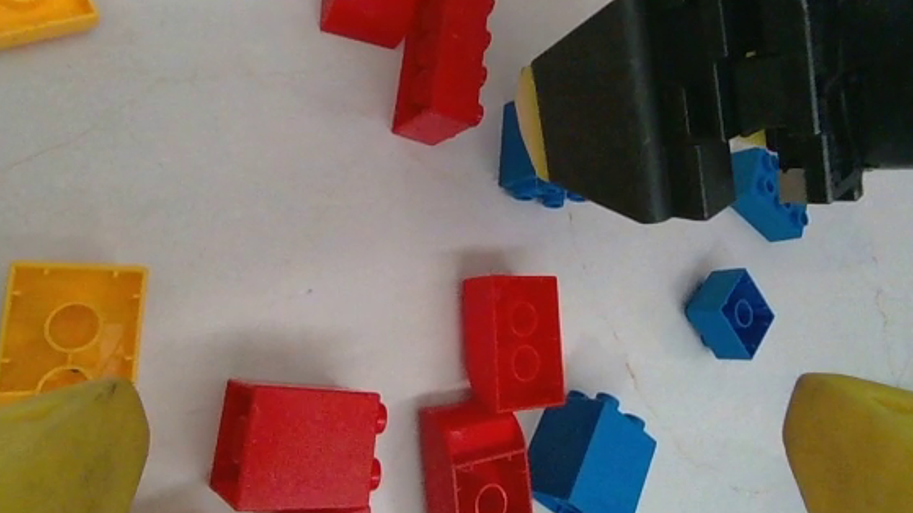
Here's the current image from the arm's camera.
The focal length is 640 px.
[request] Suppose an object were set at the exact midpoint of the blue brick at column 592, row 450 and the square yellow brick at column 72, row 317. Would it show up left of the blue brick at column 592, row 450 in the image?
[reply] yes
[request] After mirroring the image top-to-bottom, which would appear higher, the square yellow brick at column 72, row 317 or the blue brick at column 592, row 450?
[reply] the blue brick
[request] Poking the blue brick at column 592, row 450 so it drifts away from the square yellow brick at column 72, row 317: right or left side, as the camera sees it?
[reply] left
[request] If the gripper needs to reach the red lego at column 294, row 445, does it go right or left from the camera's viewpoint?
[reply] left
